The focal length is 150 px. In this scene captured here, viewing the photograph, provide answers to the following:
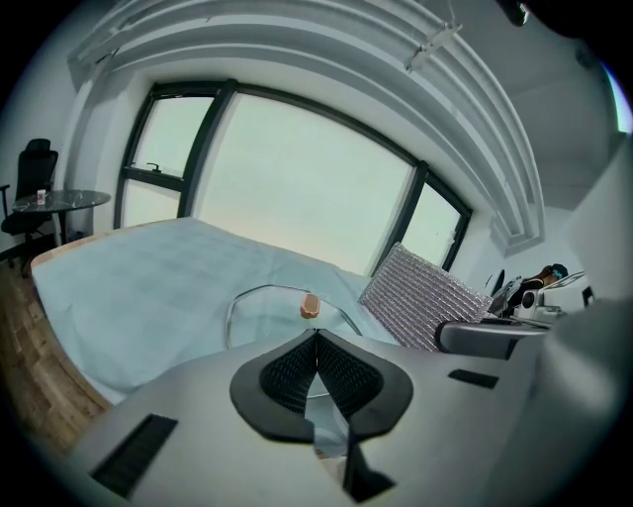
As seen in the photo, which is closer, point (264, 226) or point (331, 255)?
point (264, 226)

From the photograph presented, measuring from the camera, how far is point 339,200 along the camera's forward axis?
3.581 feet

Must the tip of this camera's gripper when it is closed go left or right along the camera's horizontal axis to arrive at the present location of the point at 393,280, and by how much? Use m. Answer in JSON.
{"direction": "right", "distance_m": 0.081}

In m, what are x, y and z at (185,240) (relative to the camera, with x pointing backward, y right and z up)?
(-0.450, -0.492, 0.053)

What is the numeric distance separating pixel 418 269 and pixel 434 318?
5.4 cm

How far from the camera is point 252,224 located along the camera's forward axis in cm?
106.4

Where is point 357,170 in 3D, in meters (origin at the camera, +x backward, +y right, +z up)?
(-1.036, 0.305, 0.638)

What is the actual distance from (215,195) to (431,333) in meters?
1.331

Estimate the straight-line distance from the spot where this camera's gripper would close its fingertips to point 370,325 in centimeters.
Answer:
36.5

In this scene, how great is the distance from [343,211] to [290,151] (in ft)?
1.963

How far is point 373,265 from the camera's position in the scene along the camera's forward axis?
1.277m

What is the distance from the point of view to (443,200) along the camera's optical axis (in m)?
1.154

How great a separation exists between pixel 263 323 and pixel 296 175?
1.012 m

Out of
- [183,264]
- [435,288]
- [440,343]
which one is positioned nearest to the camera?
[440,343]

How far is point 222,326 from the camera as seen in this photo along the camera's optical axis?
0.224 metres

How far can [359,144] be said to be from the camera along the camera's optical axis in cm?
97.3

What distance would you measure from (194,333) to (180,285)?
14.0 cm

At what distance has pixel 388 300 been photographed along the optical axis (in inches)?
6.26

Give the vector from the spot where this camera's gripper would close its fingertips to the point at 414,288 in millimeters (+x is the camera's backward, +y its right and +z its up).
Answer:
(-32, 96, 17)

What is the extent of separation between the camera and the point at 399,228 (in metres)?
1.124

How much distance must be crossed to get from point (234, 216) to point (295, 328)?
40.59 inches

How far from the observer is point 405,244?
4.063 ft

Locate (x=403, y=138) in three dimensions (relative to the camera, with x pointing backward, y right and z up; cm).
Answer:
(-84.2, 62.4, 85.0)

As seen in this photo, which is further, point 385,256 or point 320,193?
point 385,256

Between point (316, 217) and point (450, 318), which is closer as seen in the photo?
point (450, 318)

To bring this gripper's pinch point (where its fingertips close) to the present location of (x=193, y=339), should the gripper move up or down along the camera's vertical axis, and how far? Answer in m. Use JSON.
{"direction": "down", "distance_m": 0.077}

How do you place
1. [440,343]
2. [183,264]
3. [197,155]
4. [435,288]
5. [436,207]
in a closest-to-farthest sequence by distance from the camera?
[440,343] → [435,288] → [183,264] → [197,155] → [436,207]
